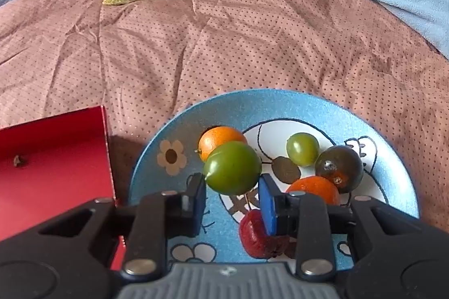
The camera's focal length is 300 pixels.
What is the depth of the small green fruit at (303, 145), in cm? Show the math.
Actual size ~ 2.7 cm
Endpoints: (294, 163), (310, 134)
Size in the image = sqrt((310 - 294)**2 + (163 - 134)**2) = 33 px
Distance = focal length * actual size / size in the image = 300 * 2.7 / 33 = 24.5 cm
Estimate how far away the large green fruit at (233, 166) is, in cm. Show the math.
Actual size ~ 2.9 cm
Endpoints: (220, 193), (245, 142)
Size in the image = sqrt((245 - 220)**2 + (193 - 142)**2) = 57 px
Distance = focal length * actual size / size in the image = 300 * 2.9 / 57 = 15.3 cm
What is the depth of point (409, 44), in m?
0.373
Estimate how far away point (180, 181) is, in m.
0.223
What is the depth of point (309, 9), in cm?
41.1
